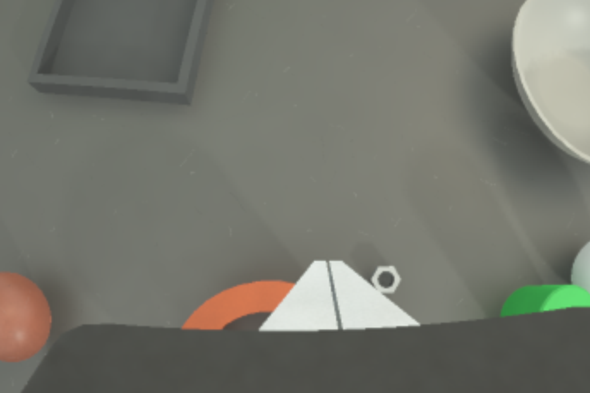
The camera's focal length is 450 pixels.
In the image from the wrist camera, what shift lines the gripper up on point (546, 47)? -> Roughly 18.9 cm right and 6.2 cm up.
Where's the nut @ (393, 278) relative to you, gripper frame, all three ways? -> 4.9 cm right, 7.9 cm down and 11.9 cm forward, relative to the hand.
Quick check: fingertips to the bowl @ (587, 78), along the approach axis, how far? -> It's 20.2 cm.
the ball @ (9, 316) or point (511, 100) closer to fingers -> It's the ball @ (9, 316) that's closer.
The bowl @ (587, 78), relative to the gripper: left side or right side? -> Looks like right.
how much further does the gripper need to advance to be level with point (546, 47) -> Something like 21.2 cm.
